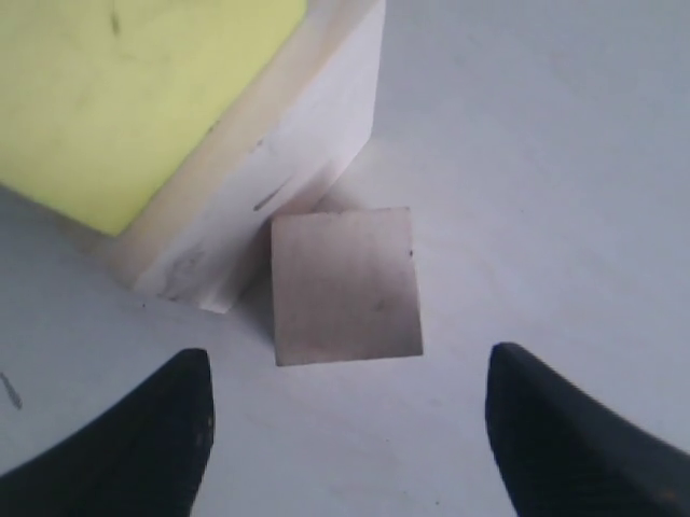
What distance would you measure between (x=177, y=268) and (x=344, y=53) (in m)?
0.06

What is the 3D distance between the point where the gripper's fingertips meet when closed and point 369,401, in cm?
5.6

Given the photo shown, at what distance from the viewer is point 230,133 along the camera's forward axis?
106mm

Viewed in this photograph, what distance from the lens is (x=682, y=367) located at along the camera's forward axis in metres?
0.17

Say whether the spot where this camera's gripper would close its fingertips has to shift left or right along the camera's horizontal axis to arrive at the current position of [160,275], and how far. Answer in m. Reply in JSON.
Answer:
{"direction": "left", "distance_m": 0.039}

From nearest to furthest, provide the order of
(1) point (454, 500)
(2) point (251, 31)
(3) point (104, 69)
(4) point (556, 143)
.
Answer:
(3) point (104, 69)
(2) point (251, 31)
(1) point (454, 500)
(4) point (556, 143)

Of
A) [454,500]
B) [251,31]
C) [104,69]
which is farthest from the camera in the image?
[454,500]

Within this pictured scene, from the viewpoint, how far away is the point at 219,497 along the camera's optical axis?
6.59 inches

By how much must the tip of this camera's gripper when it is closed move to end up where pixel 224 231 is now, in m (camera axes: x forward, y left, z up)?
(0.003, 0.029, 0.035)

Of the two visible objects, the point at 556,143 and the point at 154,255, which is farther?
the point at 556,143

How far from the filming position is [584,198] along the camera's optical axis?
184 mm

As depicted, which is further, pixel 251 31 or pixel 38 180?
pixel 251 31

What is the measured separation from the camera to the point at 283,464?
0.17 meters

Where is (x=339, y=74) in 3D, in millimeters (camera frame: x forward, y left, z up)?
(119, 1, 36)

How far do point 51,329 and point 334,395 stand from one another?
0.10m

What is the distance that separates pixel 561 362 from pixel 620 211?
56mm

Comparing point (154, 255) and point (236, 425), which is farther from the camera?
point (236, 425)

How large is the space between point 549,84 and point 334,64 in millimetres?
111

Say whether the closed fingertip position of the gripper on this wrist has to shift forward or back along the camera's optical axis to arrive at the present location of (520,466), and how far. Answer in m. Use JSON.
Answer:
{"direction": "back", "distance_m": 0.018}

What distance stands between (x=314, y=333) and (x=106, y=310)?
0.273ft

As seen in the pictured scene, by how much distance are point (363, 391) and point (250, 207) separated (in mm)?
79

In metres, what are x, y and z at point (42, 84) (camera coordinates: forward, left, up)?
(0.064, 0.036, 0.018)

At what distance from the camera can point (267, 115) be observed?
107 millimetres

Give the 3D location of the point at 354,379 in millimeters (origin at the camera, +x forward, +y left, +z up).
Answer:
(173, -4, -46)

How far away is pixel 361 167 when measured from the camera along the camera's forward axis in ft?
0.61

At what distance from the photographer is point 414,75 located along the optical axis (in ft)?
0.64

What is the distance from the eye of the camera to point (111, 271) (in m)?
0.10
